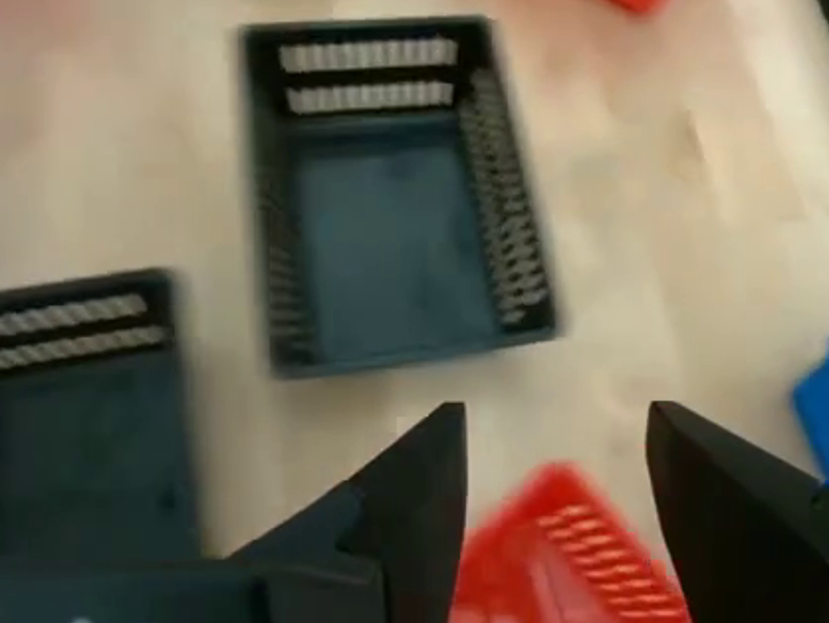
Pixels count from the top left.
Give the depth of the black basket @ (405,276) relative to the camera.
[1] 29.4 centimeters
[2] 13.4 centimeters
1
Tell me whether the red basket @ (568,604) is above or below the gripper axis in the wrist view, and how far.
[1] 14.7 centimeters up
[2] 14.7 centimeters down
2
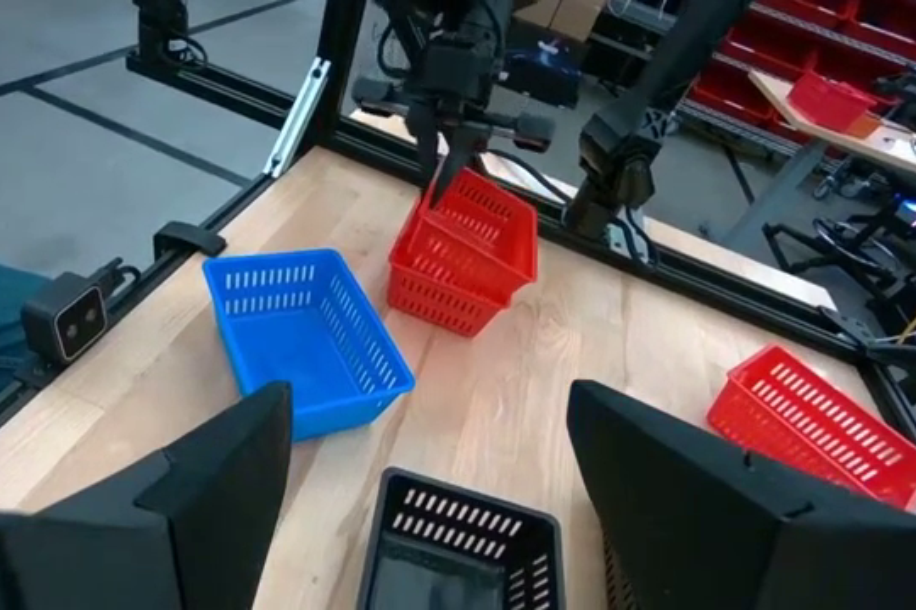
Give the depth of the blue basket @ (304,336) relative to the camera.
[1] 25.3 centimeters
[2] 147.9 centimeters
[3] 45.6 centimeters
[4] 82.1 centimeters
3
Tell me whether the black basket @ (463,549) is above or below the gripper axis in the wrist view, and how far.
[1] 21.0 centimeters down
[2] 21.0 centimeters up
1
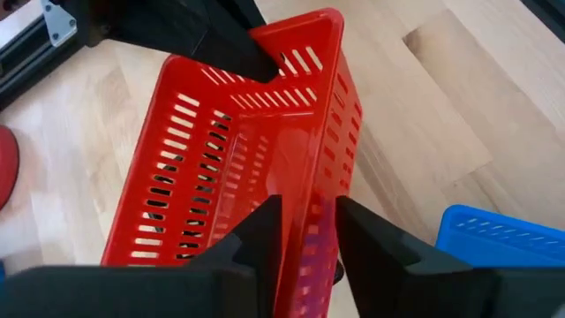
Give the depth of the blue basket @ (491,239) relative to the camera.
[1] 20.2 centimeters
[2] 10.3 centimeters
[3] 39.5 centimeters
1
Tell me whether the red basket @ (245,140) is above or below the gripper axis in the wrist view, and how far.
0.5 centimeters up
